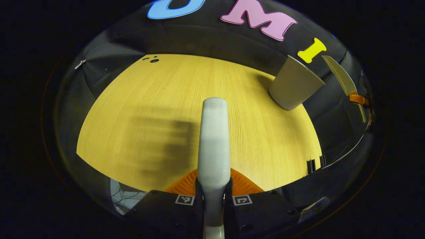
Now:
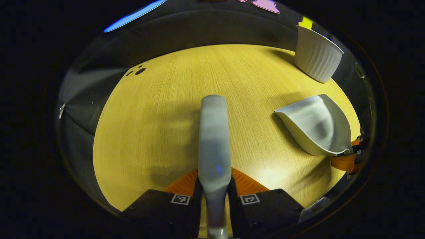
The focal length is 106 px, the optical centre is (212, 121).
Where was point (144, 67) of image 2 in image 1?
[158, 59]
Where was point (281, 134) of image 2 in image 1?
hidden
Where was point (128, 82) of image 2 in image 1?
[142, 66]
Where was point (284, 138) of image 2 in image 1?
hidden
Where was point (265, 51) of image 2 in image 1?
[250, 73]
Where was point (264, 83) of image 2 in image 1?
[228, 93]
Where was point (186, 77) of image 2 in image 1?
[182, 77]
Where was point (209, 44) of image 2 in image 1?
[211, 57]
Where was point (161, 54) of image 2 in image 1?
[174, 53]
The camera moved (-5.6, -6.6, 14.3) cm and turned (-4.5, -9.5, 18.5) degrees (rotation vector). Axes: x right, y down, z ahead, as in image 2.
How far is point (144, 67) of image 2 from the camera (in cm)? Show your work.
Match in image 1: (158, 59)
Lens distortion: too large to triangulate
Depth ≈ 35.8 cm
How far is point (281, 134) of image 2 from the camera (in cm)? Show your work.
Match in image 1: hidden, so can't triangulate
Depth ≈ 16.5 cm
